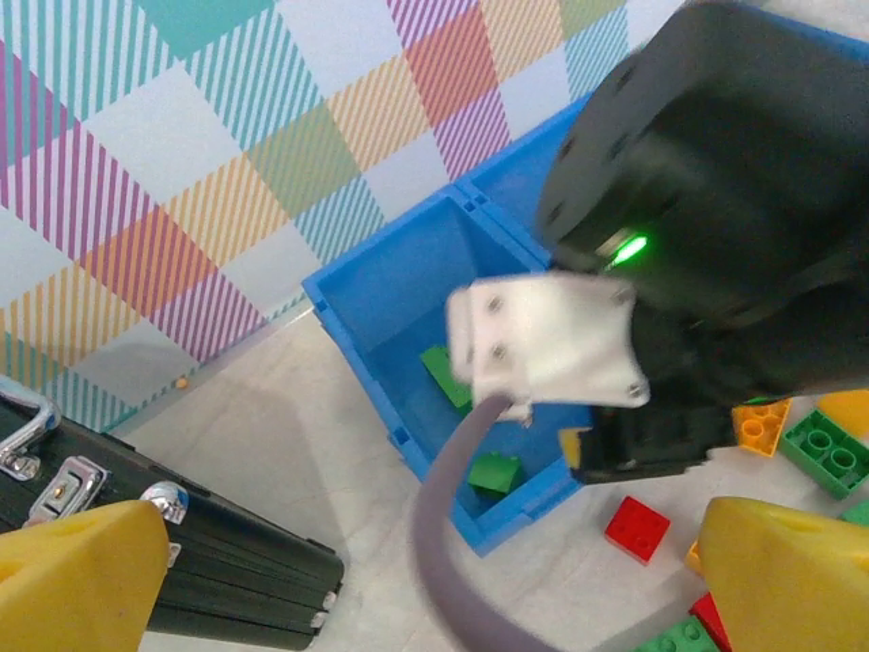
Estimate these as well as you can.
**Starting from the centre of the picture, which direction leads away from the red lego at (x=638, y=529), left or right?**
Left.

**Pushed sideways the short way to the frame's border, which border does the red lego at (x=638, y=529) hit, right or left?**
Right.

